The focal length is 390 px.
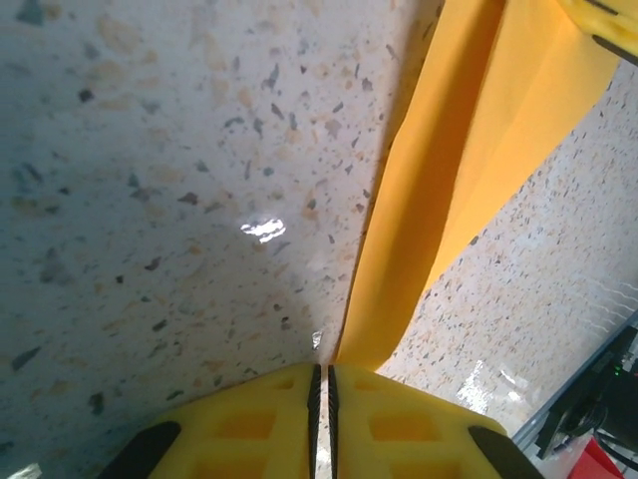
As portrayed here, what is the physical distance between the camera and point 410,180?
8.6cm

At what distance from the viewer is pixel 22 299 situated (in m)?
0.048

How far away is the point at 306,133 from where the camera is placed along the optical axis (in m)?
0.065

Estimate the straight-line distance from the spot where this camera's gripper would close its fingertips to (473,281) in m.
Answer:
0.066

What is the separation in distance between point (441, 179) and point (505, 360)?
140 millimetres

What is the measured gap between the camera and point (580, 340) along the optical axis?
0.293m

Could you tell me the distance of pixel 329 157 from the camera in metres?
0.070

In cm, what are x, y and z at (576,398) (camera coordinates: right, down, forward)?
(23.1, 14.3, 34.4)

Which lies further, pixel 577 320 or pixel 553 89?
pixel 577 320

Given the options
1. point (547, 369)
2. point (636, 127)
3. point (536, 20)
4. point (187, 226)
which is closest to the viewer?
point (187, 226)

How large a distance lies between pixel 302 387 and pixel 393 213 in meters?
0.042

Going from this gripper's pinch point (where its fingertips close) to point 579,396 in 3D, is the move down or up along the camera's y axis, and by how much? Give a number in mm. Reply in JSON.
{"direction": "down", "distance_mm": 109}

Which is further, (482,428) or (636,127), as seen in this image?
(636,127)

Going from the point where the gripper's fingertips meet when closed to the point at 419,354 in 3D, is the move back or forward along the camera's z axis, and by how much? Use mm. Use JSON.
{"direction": "forward", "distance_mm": 33}

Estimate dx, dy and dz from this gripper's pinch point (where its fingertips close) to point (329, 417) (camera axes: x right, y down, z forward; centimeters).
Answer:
(0.1, 1.0, 0.3)

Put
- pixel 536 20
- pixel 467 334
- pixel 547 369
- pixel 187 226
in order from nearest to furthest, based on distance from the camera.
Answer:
pixel 187 226 → pixel 536 20 → pixel 467 334 → pixel 547 369

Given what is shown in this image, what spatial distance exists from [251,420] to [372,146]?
56mm

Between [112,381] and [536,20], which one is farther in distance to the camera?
[536,20]

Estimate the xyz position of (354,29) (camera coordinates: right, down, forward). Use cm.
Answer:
(0.6, -3.4, 6.3)

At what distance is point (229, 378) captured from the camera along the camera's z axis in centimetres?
7.7

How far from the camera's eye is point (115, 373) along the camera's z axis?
6.1 cm

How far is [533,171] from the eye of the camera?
0.413 feet

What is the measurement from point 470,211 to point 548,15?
5.1cm

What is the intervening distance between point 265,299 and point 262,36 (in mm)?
45

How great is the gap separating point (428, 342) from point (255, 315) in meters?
0.074

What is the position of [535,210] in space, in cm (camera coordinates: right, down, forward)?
(7.8, -1.0, 14.0)

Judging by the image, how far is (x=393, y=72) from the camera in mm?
72
